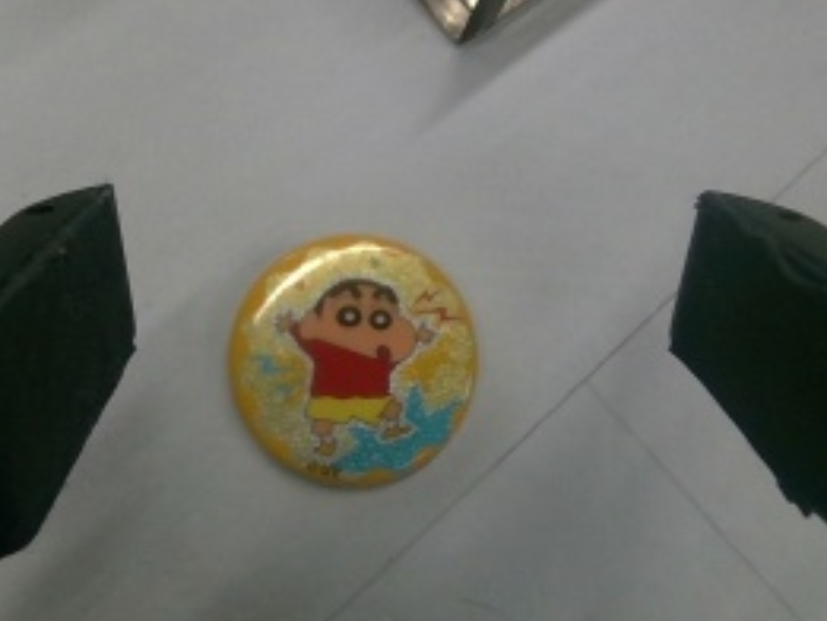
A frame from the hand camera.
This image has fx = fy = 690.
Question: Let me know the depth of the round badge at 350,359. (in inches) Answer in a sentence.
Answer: From where the picture was taken, the round badge at 350,359 is about 5 inches away.

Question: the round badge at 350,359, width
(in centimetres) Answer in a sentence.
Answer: The round badge at 350,359 is approximately 4 centimetres in width.

